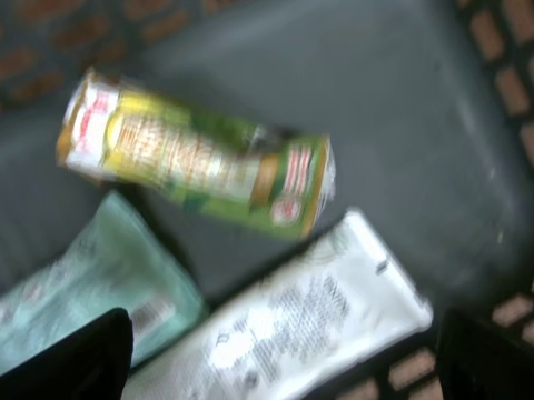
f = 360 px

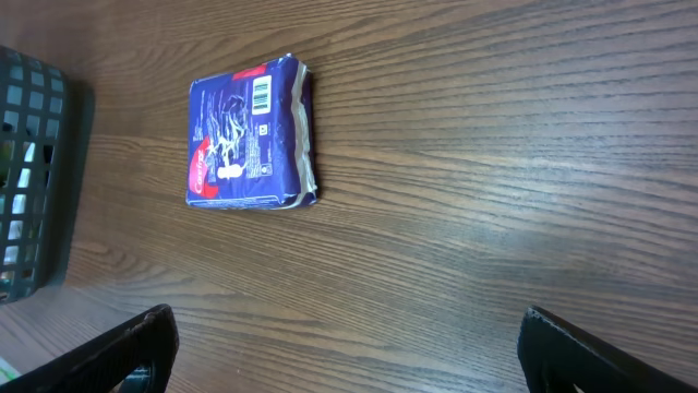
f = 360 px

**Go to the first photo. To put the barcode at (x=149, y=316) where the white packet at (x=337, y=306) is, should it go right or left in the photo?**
right

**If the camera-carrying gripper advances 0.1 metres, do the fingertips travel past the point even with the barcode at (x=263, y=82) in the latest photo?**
No.

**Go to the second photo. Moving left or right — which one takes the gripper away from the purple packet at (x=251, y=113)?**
right

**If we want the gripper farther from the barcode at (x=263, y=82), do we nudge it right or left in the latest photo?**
right

